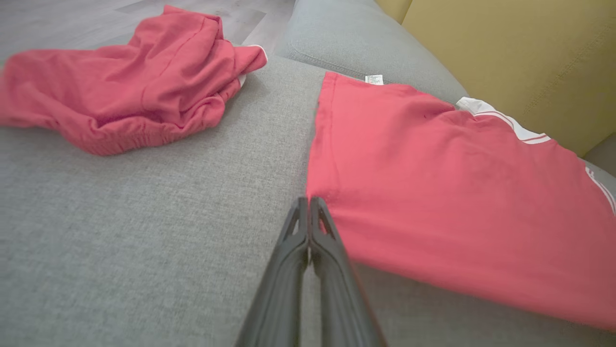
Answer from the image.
- The garment at [432, 183] — depth? Report lengths in m. Number only.
= 0.20
- Of pixel [305, 230] and pixel [397, 25], which sits deeper in the scene?
= pixel [397, 25]
- Which is farther out, pixel [147, 208] or pixel [272, 67]?
= pixel [272, 67]
- I need to know which of pixel [99, 265] and pixel [74, 79] is farther from the camera.
= pixel [74, 79]
- Pixel [147, 208] to pixel [272, 67], how far? Report lengths in m. Number only.
= 0.26
